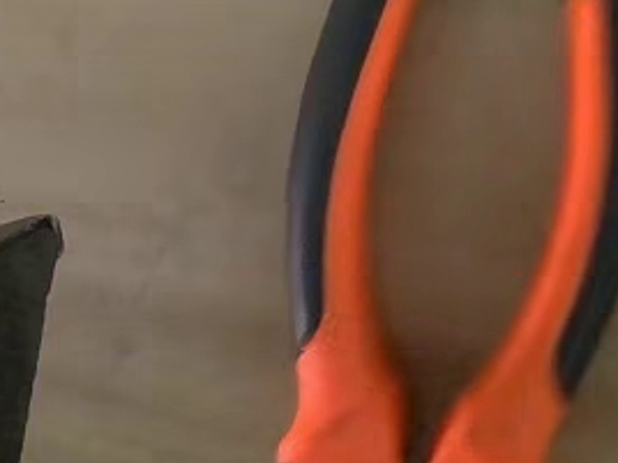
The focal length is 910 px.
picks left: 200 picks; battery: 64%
Can you tell how far pixel (506, 104) is from the camera in millimetres? Leave out the unit. Answer: 157
Could you estimate how far pixel (383, 19) is from the camera in millimetres? Leave out the unit. Answer: 148
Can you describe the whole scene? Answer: Two curved orange and black handles, apparently from a pair of pliers, fill the right side of the view and are cut off by its edges. A dark, angular object pokes in at the left edge, possibly part of the gripper. The surface behind them is a plain, blurry grey-brown.
the depth at the pliers at pixel (490, 448) in millimetres? Leave out the unit. Answer: 144
From the pliers at pixel (490, 448), how far is pixel (259, 130) in millimetres? Leave out the unit. Answer: 67
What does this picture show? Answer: It shows a close-up of the orange and black handles of a hand tool that looks like pliers, on a plain grey-brown surface.
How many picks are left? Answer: 200 picks
